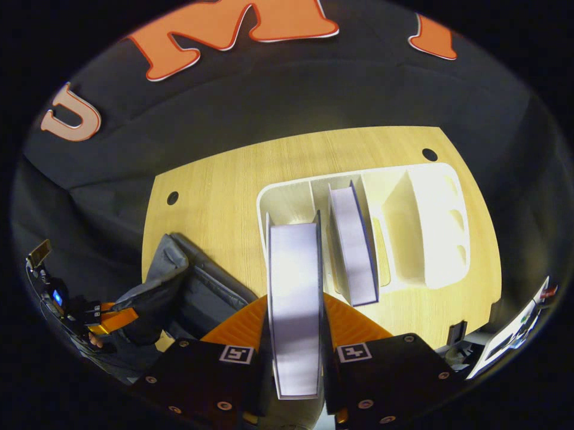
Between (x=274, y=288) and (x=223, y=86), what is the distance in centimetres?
42.7

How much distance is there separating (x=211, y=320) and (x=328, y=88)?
0.692m

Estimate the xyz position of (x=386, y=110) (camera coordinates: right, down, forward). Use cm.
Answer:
(27.9, -34.1, 41.2)

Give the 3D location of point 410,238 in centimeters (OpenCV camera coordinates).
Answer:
(22.0, 4.6, 28.9)

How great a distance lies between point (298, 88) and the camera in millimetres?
338

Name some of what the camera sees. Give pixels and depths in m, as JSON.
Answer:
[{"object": "book", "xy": [295, 298], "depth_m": 0.116}, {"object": "bookshelf", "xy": [433, 227], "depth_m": 0.249}]

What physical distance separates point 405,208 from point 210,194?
0.510 m

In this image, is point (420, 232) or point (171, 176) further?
point (171, 176)

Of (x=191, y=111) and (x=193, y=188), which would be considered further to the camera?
(x=193, y=188)

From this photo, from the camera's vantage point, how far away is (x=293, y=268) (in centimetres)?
12.5

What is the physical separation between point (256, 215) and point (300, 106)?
33.8cm

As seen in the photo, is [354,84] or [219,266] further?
[219,266]

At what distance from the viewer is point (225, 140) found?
526 millimetres

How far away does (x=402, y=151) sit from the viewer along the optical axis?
18.13 inches

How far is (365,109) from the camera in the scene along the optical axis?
41.9cm

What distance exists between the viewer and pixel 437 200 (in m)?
0.252

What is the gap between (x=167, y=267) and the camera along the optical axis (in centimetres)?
42.4

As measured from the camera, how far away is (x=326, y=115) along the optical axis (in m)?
0.450
